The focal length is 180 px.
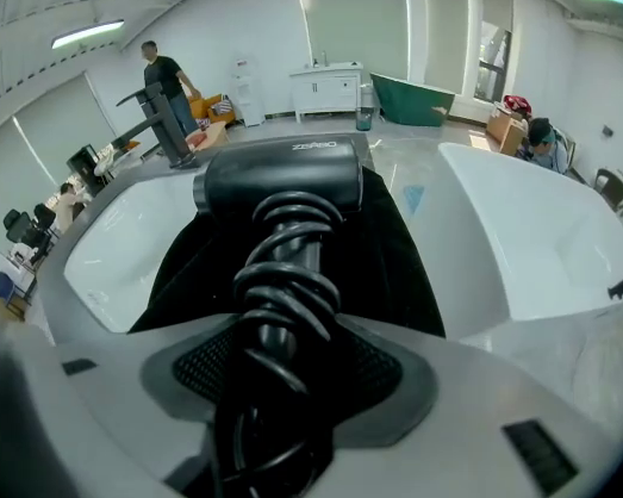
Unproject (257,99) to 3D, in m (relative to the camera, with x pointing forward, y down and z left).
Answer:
(2.436, -2.649, 0.888)

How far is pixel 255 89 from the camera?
2.29 m

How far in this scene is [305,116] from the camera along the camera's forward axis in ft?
8.74

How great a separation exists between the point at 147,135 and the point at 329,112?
4.26 meters

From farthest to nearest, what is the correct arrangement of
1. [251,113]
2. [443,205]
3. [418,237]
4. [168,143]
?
1. [251,113]
2. [418,237]
3. [443,205]
4. [168,143]

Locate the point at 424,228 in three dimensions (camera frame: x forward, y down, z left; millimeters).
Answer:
(786, -87, -536)

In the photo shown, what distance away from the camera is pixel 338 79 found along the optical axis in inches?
73.82

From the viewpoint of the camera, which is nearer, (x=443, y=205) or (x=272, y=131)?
(x=443, y=205)

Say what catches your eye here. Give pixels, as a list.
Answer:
- cord (276, 273)

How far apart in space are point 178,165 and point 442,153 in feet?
2.99

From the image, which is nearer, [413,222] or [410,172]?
[413,222]

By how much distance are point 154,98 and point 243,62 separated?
10.759 feet

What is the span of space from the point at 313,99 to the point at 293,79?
0.44 metres

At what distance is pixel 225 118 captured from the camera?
8.479ft

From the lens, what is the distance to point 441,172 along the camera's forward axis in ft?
2.01

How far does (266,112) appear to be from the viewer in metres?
2.76

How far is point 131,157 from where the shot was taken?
7.527ft

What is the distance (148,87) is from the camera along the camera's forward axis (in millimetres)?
173
